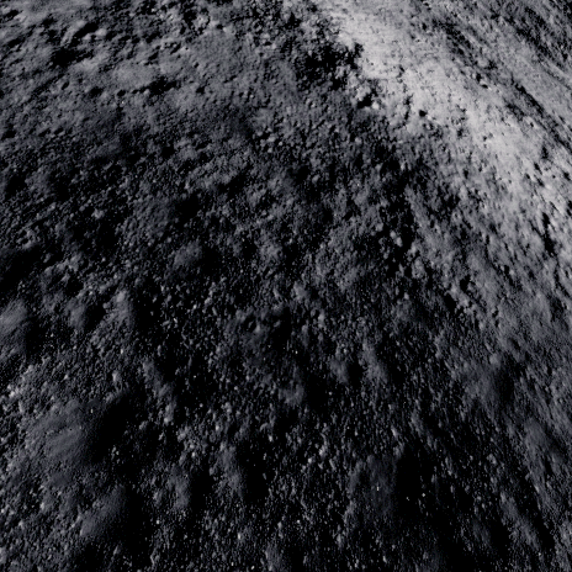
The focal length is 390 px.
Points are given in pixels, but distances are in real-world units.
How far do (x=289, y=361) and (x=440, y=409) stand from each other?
365cm

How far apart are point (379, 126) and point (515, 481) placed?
13.6 metres

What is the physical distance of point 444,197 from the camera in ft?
49.5

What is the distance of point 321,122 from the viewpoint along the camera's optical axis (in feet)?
50.8

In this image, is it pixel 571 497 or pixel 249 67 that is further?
pixel 249 67

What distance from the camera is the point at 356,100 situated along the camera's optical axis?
17.8 metres

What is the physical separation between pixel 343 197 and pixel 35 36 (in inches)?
440

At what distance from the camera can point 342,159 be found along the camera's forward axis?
47.1 feet

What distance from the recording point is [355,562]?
21.8 feet

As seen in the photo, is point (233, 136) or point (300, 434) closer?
point (300, 434)

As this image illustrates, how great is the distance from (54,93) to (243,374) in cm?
1015

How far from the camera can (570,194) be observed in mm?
20792

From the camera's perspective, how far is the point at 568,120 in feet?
109

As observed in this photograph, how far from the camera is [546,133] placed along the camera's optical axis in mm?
27670

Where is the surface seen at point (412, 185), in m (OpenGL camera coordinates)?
(4.51, 3.55, -14.88)

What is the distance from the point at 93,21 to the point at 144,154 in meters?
7.04

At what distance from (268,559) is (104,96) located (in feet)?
42.8

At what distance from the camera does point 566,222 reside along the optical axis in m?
17.8

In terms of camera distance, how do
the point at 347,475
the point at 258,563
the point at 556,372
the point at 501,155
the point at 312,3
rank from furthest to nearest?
the point at 312,3 > the point at 501,155 > the point at 556,372 > the point at 347,475 > the point at 258,563

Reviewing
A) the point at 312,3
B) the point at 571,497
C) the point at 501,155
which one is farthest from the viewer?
the point at 312,3

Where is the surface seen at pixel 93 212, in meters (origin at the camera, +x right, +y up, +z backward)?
(-4.78, 1.77, -9.60)

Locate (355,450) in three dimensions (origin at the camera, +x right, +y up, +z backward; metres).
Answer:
(1.40, -3.37, -7.88)

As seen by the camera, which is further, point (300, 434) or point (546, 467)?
point (546, 467)
